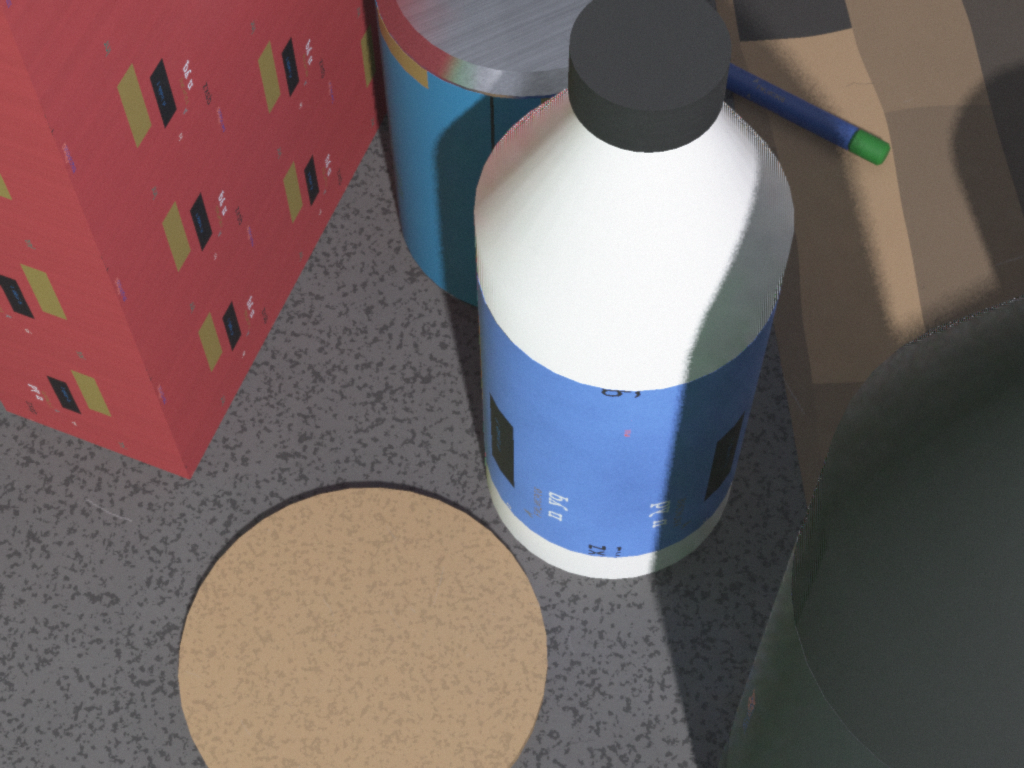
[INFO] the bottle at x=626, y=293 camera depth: 35.0 centimetres
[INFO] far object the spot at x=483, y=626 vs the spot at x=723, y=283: the spot at x=483, y=626
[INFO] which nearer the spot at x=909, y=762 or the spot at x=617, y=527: the spot at x=909, y=762
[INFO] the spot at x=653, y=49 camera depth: 32.4 centimetres
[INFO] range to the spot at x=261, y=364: 49.9 centimetres
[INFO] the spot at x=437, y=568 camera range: 46.5 centimetres
